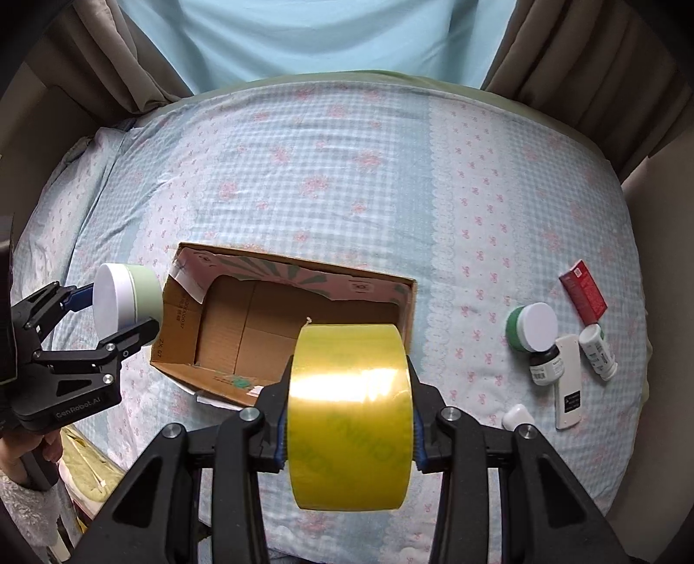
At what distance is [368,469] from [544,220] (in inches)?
20.33

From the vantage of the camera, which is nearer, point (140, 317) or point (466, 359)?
point (140, 317)

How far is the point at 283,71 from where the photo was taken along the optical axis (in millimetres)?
680

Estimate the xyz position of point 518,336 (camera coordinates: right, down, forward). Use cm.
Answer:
(24.1, 5.5, 31.5)

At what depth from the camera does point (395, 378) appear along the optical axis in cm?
8.3

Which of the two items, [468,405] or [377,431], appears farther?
[468,405]

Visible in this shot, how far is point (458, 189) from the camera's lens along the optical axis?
0.408 metres

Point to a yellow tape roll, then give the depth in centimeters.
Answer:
(349, 417), 7.7 centimeters

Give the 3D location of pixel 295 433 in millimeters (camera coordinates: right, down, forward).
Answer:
(-16, 42, 73)

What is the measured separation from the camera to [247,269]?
0.354 m

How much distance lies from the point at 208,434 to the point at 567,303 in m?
0.517

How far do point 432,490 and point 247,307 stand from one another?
0.397 metres

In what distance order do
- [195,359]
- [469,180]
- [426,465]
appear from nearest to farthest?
1. [426,465]
2. [195,359]
3. [469,180]

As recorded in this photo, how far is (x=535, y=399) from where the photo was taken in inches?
12.80

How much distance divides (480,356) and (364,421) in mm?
341

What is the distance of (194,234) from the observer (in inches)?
17.06

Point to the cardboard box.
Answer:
[278, 330]

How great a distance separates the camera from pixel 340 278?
12.00 inches

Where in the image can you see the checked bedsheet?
[347,182]

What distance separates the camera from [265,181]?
444 mm
